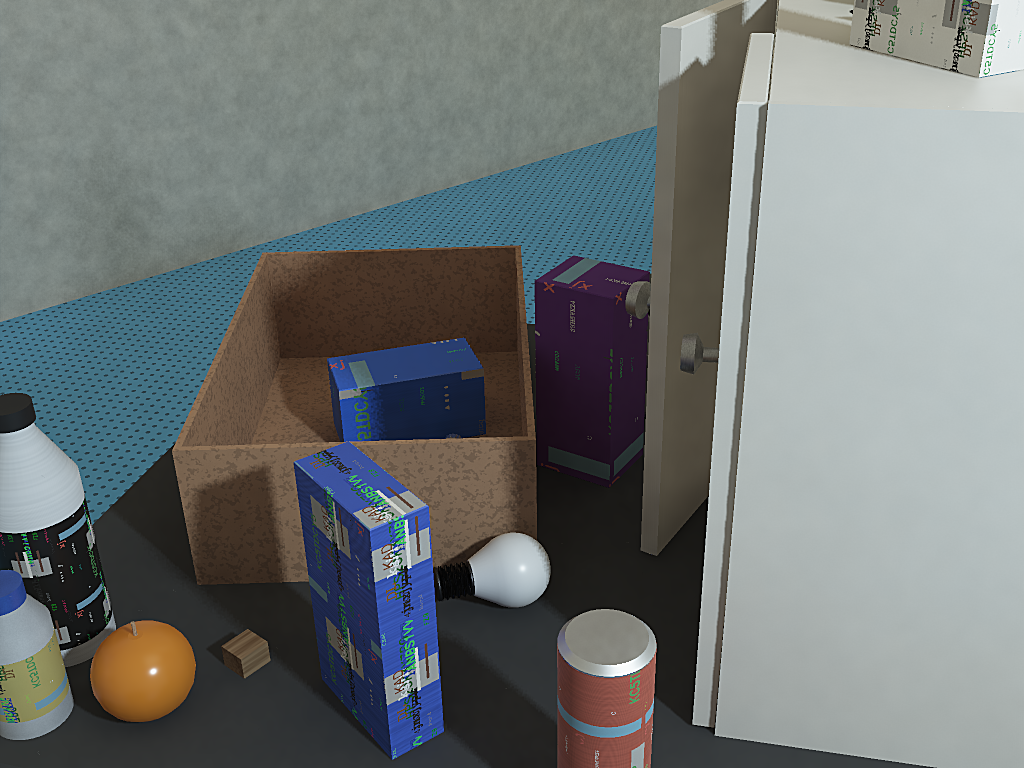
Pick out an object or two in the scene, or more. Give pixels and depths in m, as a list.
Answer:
- box (408, 393): 1.012 m
- bulb (498, 572): 0.813 m

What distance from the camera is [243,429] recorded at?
1.020m

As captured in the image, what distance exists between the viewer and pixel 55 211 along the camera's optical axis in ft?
10.923

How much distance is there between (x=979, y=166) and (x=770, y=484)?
0.659ft

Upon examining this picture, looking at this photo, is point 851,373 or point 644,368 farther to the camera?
point 644,368

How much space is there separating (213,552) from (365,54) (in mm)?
3258

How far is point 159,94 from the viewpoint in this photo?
342.1 centimetres

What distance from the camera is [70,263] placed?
3.414 meters

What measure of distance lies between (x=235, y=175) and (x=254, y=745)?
3.176m

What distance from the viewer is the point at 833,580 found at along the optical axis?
652 millimetres

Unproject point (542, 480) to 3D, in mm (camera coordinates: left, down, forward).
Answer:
(-26, 84, 991)

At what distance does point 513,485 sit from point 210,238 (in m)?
3.076

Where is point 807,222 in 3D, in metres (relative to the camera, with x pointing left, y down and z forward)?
(-0.144, -0.079, 0.558)

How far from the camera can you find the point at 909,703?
0.682 m

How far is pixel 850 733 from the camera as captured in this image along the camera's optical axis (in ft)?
2.304

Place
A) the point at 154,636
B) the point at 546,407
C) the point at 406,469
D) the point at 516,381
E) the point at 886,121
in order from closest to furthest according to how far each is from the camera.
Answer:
the point at 886,121 → the point at 154,636 → the point at 406,469 → the point at 546,407 → the point at 516,381

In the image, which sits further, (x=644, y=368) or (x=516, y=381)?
(x=516, y=381)

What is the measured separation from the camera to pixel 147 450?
8.786ft
